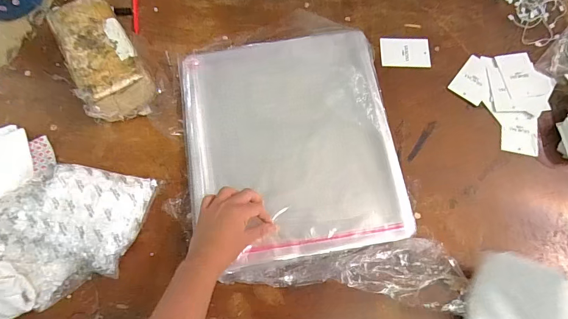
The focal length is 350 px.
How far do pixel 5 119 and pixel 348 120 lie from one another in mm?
587

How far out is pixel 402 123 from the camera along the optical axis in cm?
60.5

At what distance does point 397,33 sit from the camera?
2.180ft

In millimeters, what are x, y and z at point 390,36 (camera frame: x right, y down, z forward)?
(202, -233, 663)

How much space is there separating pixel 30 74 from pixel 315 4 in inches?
21.44

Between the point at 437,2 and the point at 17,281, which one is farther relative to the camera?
the point at 437,2

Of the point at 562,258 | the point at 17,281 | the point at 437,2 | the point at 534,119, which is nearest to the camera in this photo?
the point at 17,281

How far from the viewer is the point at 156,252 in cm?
54.0

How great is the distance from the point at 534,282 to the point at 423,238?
144mm

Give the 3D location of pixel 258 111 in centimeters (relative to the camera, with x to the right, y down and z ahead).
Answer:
(-4.4, -8.0, 59.0)

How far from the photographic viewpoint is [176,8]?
0.68m

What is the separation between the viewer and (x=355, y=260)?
522mm

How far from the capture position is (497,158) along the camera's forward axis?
58.9 centimetres

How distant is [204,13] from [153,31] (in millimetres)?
104

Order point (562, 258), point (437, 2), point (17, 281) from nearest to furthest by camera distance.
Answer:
point (17, 281) → point (562, 258) → point (437, 2)

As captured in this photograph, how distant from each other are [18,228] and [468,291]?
0.63 m

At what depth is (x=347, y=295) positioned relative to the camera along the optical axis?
523mm

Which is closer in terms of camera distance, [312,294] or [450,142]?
[312,294]

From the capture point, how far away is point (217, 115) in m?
0.59

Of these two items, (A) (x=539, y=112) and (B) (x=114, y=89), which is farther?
(A) (x=539, y=112)

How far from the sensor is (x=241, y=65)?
602 millimetres

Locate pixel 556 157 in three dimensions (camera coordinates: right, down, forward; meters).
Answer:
(0.451, -0.003, 0.582)

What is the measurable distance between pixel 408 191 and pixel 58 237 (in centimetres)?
52.1
